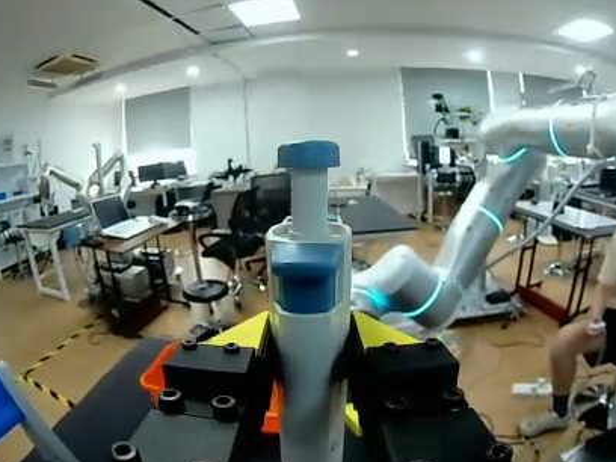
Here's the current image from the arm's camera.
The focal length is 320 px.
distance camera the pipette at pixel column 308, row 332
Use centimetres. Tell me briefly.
The distance from the camera to the pipette at pixel column 308, row 332 is 9.6 centimetres.

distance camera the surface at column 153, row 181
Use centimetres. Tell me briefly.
The distance from the camera to the surface at column 153, row 181 is 531.9 centimetres.

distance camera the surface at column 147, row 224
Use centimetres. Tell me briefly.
The distance from the camera to the surface at column 147, row 224 is 215.6 centimetres.

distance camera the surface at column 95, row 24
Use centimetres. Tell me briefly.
The distance from the camera to the surface at column 95, row 24 is 205.7 centimetres.

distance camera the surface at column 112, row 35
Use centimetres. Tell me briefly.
The distance from the camera to the surface at column 112, row 35 is 240.8 centimetres.

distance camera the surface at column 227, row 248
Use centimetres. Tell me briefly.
The distance from the camera to the surface at column 227, row 248 is 222.9 centimetres.

